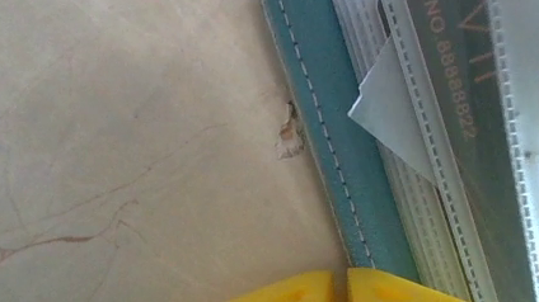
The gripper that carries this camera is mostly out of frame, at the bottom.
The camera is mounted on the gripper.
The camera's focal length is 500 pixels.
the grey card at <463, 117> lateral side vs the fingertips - right
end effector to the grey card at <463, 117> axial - 7 millimetres
